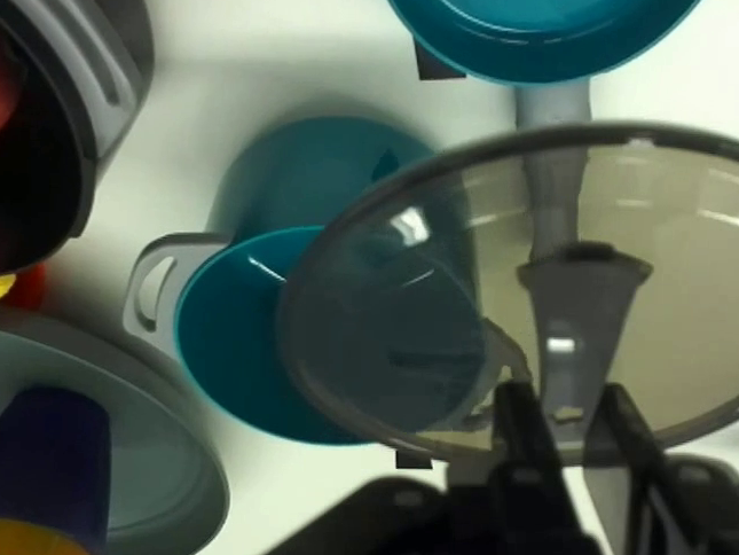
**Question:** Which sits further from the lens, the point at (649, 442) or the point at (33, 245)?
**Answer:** The point at (33, 245) is the farther one.

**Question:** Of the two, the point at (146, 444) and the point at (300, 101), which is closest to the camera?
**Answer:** The nearer one is the point at (300, 101).

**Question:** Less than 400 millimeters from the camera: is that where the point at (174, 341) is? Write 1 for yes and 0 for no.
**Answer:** 1

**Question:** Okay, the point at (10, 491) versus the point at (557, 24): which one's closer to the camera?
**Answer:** That's the point at (557, 24).

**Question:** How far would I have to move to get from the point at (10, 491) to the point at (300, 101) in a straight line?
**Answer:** Just about 211 millimeters.

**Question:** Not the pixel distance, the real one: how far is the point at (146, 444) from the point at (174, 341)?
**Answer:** The distance is about 170 millimeters.

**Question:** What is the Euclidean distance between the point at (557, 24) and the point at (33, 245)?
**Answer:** It comes to 191 millimeters.

